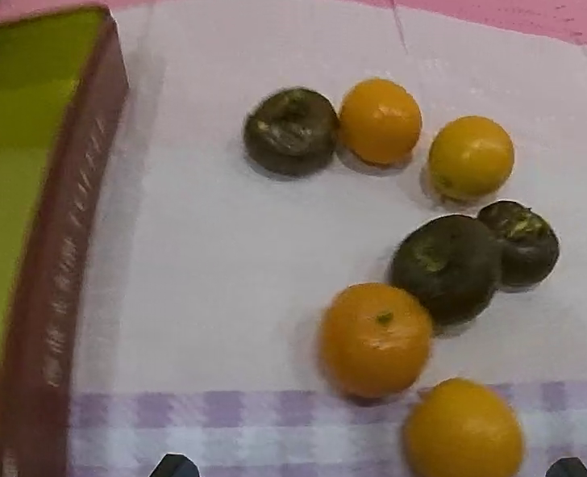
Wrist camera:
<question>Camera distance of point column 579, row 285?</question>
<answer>around 19.5 cm</answer>
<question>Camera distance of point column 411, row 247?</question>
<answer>around 18.0 cm</answer>
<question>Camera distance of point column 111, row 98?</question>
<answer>around 21.9 cm</answer>
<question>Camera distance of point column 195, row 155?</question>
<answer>around 22.5 cm</answer>
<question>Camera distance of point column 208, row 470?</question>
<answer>around 15.3 cm</answer>
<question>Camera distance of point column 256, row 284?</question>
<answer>around 19.1 cm</answer>
